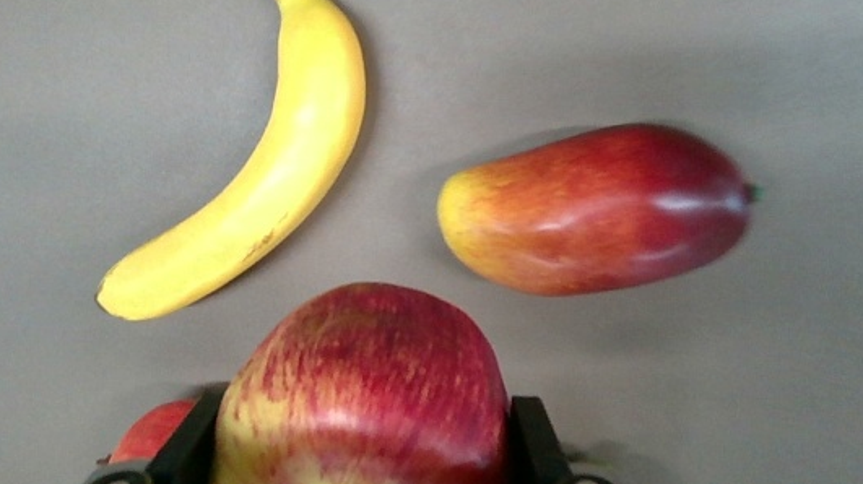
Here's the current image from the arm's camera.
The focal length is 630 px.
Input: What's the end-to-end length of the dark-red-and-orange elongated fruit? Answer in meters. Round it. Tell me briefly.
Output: About 0.11 meters, I think.
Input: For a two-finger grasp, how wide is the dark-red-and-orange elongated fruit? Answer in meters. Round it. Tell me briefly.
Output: The dark-red-and-orange elongated fruit: about 0.06 meters.
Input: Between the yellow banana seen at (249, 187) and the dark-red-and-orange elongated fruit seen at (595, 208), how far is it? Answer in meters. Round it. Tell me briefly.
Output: Roughly 0.14 meters in a straight line.
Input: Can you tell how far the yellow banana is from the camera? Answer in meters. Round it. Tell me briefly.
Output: Estimated at 0.27 meters.
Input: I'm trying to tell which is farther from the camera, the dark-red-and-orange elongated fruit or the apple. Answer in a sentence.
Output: The dark-red-and-orange elongated fruit, it's more distant.
